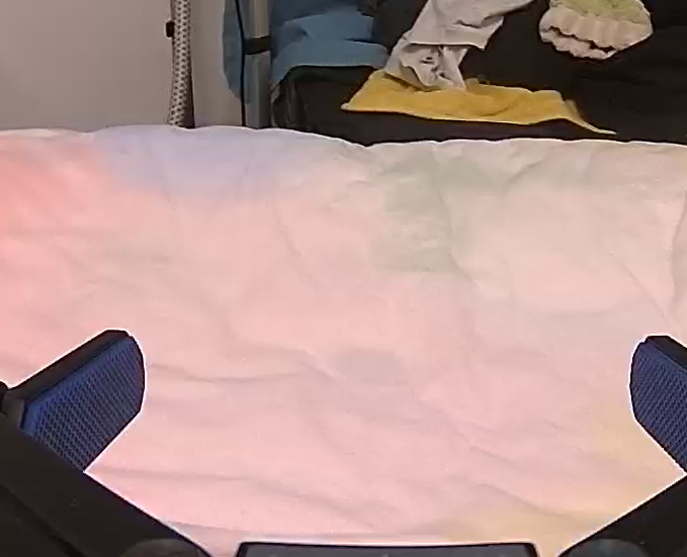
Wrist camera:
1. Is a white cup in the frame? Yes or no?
No
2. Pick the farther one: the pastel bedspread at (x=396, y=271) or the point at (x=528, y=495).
pastel bedspread at (x=396, y=271)
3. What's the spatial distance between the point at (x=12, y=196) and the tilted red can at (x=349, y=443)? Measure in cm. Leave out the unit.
Not visible
